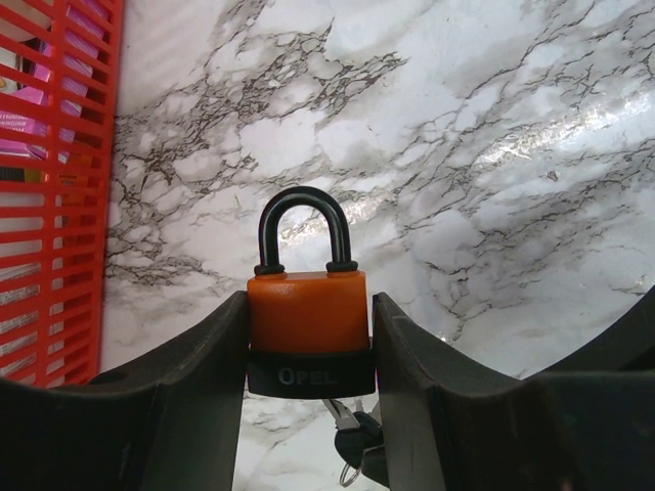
(1) How much farther off is the spot at pixel (540, 102) than the spot at pixel (169, 372)?
A) 1.5 inches
B) 3.1 inches
C) 6.5 inches
Solution: C
(2) How much farther off is the spot at pixel (120, 169) than the spot at pixel (163, 400)?
A) 19.9 inches
B) 10.0 inches
C) 7.0 inches
D) 14.1 inches
Solution: B
(3) How much farther off is the spot at pixel (520, 244) than the spot at pixel (179, 387)?
A) 3.4 inches
B) 7.1 inches
C) 14.6 inches
D) 1.7 inches
Solution: B
(4) Give me the range from the camera to the spot at pixel (541, 305).
A) 46.0 inches
B) 21.4 inches
C) 10.0 inches
D) 4.7 inches
Solution: C
(5) How far off is the spot at pixel (169, 372) from the spot at pixel (520, 244)?
A) 1.9 inches
B) 9.2 inches
C) 3.2 inches
D) 5.4 inches
Solution: B
